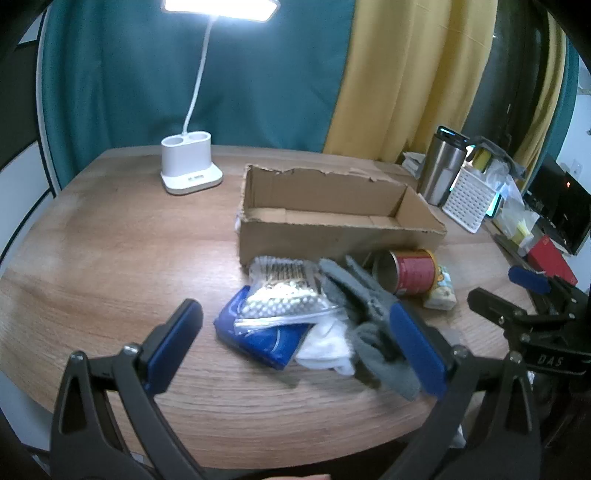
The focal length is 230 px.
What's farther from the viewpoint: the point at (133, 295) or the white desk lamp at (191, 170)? The white desk lamp at (191, 170).
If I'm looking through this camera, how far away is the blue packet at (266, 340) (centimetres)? 16.9 centimetres.
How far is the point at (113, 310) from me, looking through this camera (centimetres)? 16.8 centimetres.
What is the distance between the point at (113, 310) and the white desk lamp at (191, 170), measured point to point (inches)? 10.6 inches.
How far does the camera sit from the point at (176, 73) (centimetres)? 34.9 centimetres.
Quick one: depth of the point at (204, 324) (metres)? 0.188 metres.
